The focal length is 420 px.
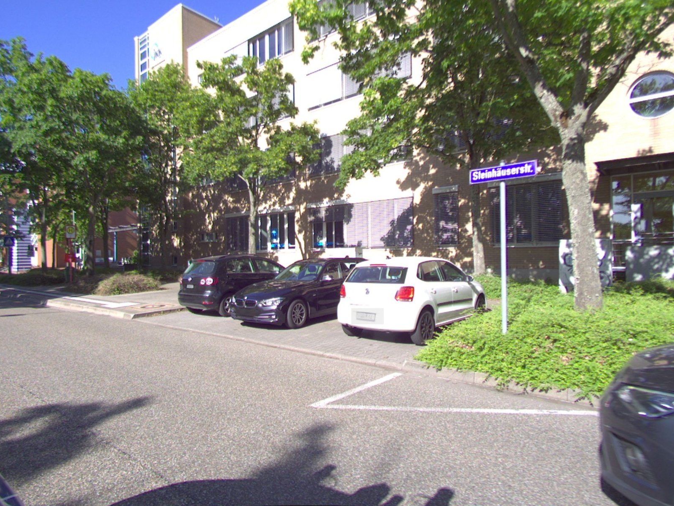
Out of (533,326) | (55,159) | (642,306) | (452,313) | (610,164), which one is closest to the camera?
(533,326)

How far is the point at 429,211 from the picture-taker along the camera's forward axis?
19185 millimetres

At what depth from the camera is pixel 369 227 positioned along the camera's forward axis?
21.0 meters

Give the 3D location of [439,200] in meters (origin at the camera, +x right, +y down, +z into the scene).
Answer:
(4.53, -2.29, 19.02)

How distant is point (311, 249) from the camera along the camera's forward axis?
2361 centimetres

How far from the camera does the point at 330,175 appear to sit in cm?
2274

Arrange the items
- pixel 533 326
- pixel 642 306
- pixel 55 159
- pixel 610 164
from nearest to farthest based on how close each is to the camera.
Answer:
pixel 533 326 < pixel 642 306 < pixel 610 164 < pixel 55 159

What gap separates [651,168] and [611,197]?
136 cm

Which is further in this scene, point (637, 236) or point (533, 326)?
point (637, 236)

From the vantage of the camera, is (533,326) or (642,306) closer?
(533,326)

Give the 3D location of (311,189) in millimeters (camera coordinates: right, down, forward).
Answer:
(-1453, -3450, 23460)

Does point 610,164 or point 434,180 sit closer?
point 610,164

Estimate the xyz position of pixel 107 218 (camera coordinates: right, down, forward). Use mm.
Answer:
(-17140, -2519, 30226)

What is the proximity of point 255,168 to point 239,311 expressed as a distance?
26.1 ft

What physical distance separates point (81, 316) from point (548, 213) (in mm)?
16337

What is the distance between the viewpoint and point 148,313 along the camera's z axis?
11465mm

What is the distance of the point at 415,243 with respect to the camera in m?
19.6

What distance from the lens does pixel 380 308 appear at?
6974 millimetres

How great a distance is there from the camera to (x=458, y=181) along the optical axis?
60.3 feet

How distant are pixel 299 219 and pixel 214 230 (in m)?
8.15

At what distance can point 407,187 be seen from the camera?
19822 mm

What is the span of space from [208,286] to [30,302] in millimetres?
10847

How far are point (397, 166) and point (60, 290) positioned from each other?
1755 centimetres
